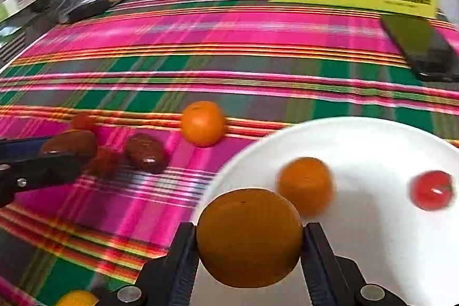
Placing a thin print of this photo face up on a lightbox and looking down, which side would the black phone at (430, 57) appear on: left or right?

Right.

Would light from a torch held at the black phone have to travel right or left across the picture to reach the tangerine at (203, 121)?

Left.

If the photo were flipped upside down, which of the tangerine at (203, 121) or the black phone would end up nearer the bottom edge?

The black phone.

